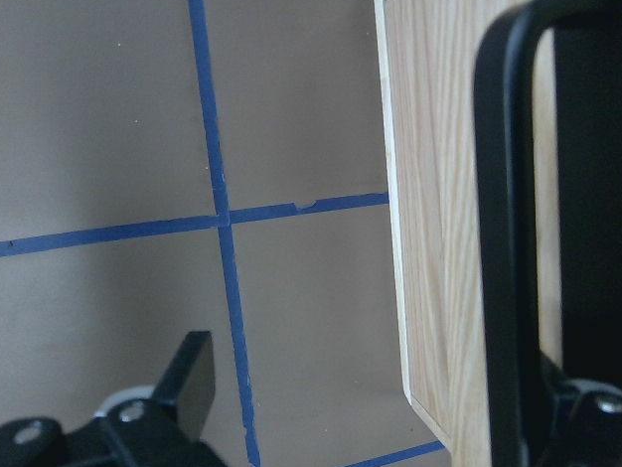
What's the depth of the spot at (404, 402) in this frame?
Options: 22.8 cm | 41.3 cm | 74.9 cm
41.3 cm
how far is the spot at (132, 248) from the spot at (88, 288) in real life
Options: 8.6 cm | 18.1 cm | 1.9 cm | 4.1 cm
4.1 cm
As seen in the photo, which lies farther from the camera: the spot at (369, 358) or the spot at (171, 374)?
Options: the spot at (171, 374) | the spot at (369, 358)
the spot at (369, 358)
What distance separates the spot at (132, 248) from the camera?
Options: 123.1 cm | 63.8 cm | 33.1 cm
33.1 cm
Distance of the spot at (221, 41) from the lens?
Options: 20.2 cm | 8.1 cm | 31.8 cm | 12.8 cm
31.8 cm
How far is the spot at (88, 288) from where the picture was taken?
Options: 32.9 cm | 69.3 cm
32.9 cm
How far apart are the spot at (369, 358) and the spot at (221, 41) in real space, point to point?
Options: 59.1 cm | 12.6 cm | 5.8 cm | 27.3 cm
27.3 cm
